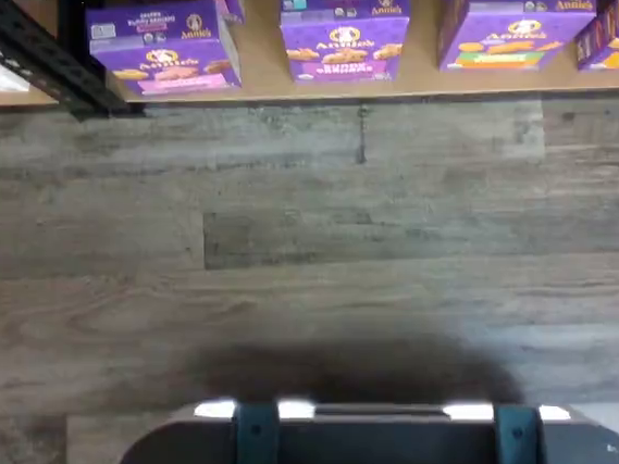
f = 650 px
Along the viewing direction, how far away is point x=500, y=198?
About 94.5 cm
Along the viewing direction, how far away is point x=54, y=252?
About 96.9 cm
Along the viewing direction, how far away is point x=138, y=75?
About 79.3 cm
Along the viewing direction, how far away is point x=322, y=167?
About 96.0 cm
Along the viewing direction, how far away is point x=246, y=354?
About 94.3 cm
